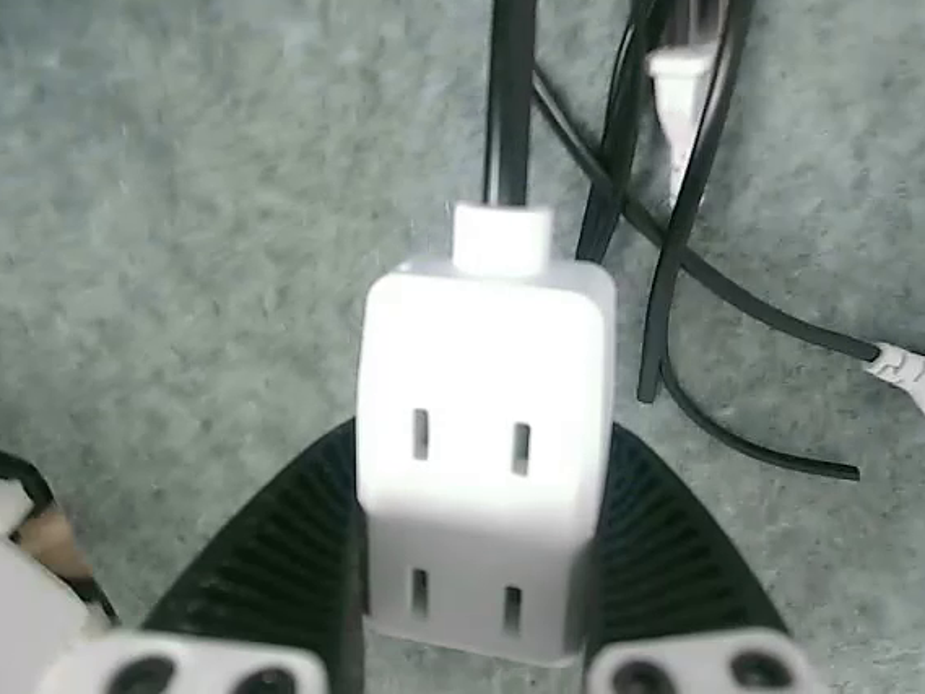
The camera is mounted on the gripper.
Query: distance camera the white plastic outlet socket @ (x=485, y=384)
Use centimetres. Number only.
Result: 10.0
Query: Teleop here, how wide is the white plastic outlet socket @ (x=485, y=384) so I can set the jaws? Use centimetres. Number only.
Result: 3.6
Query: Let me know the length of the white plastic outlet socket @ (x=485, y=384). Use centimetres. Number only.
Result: 6.6
